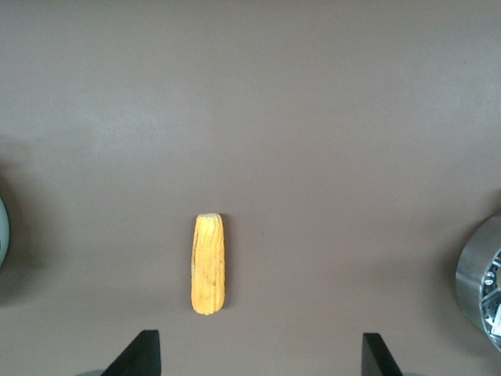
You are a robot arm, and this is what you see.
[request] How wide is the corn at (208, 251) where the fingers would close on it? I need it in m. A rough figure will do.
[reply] 0.05
